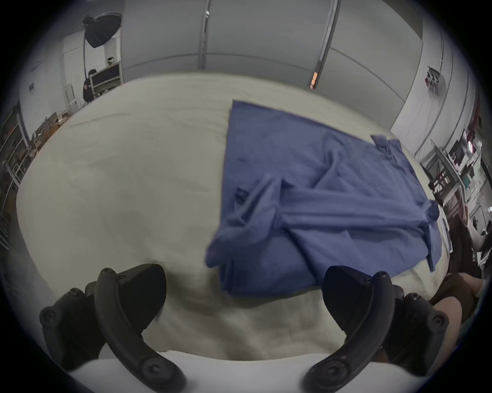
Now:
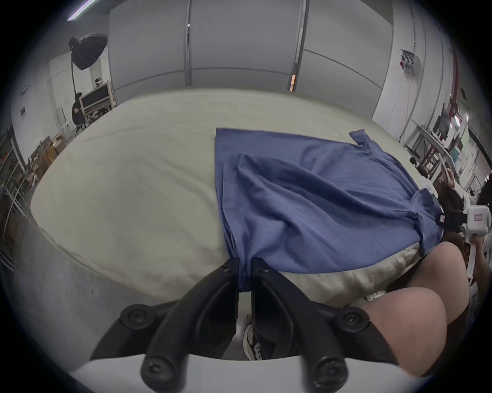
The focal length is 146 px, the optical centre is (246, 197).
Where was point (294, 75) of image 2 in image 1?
[316, 73]
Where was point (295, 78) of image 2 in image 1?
[317, 76]
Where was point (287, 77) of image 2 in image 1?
[308, 74]
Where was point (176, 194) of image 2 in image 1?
[128, 243]
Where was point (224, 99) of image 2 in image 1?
[237, 84]
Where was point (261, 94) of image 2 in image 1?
[281, 85]
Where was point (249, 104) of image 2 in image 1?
[267, 93]
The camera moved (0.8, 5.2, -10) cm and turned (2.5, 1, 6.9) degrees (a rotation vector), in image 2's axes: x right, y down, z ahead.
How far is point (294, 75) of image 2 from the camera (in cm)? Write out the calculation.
Same point in image 1: (316, 73)
Lens distortion: too large to triangulate
Depth by eye ≈ 102.9 cm
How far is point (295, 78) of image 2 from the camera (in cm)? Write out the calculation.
Same point in image 1: (317, 76)
Lens distortion: too large to triangulate
Depth by eye ≈ 104.6 cm
